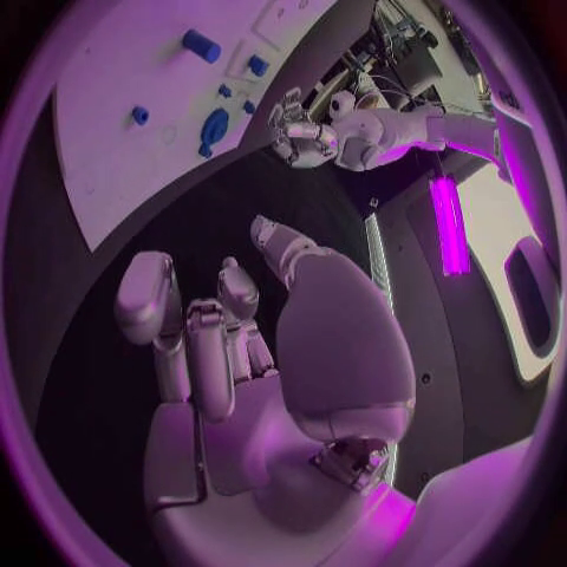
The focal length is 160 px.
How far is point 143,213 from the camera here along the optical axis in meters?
0.221

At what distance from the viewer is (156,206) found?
0.249m

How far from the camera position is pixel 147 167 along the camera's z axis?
0.156 m

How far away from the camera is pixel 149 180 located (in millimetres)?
177

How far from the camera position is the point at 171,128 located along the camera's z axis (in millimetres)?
150

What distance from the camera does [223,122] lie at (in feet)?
0.738
